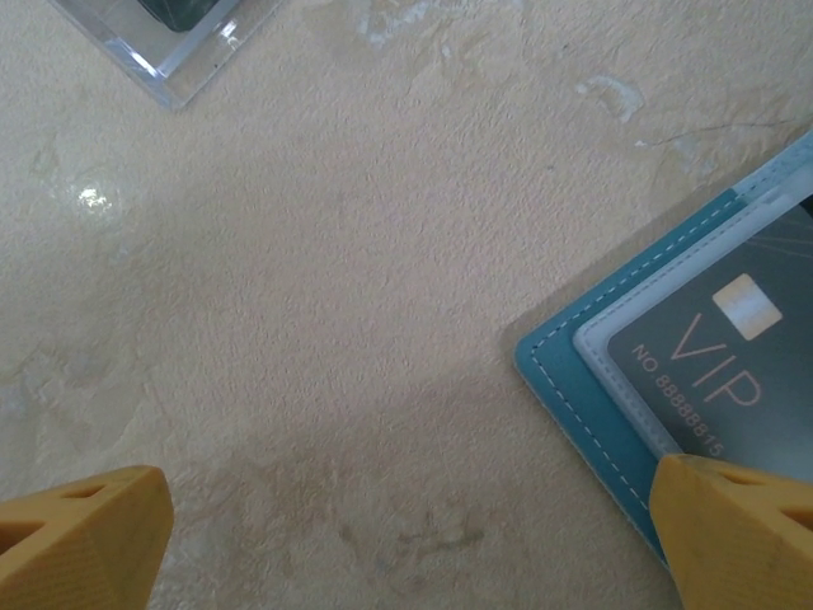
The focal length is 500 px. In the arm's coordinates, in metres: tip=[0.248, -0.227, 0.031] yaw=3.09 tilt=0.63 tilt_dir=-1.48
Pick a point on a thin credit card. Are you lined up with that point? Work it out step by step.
Thin credit card: pixel (718, 359)
Where the gripper would land if lowered vertically: (412, 468)
Gap right in the picture ≈ 0.062 m
Gap up in the picture ≈ 0.024 m
Picture right, in the arm's axes = (cos(yaw), sin(yaw)) = (cos(3.09), sin(3.09)) = (-0.999, 0.052)
Picture up, in the arm's axes = (-sin(yaw), cos(yaw)) = (-0.052, -0.999)
Move = gap right · picture right + gap up · picture up = 0.062 · (-0.999, 0.052) + 0.024 · (-0.052, -0.999) = (-0.063, -0.021) m
Goal = tip + move = (0.248, -0.227) + (-0.063, -0.021) = (0.185, -0.248) m
Distance to move = √((-0.063)² + (-0.021)²) = 0.066 m
Lined up (within 0.02 m)? 0.066 ≥ 0.02, so no
